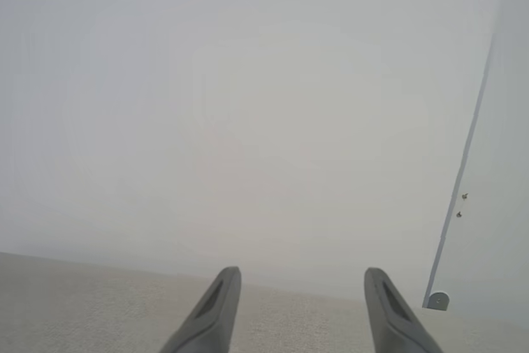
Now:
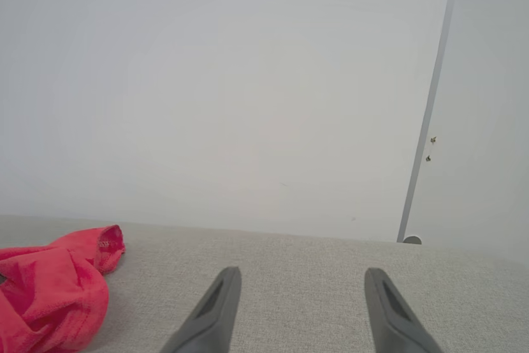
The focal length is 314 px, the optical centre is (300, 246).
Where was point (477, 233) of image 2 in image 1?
[510, 293]
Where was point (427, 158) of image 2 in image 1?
[457, 214]
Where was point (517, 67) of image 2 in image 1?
out of view
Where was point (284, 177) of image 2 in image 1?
[309, 232]
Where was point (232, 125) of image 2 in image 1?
[259, 180]
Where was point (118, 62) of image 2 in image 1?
[152, 118]
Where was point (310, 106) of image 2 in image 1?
[338, 164]
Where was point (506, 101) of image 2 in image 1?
out of view
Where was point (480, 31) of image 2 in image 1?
[513, 92]
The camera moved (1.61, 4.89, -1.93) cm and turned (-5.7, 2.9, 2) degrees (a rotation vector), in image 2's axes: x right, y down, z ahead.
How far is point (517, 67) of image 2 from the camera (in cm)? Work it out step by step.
Same point in image 1: out of view, so can't triangulate
Estimated depth: about 56.9 cm
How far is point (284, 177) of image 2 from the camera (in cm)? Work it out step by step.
Same point in image 1: (309, 232)
Lens distortion: small
Without the rotation = (309, 232) rotated by (5.7, -2.9, -2) degrees = (292, 200)
Shift in y = 200 - 177 = 23 px
Pixels from centre = 200 - 246 = -46 px
Depth = (focal length * move down - pixels from centre * move ahead) / shift = (314 * 4.89 - (-46) * (-1.93)) / 23 = (1535.46 - 88.78) / 23 = 1446.68 / 23 = 62.9 cm
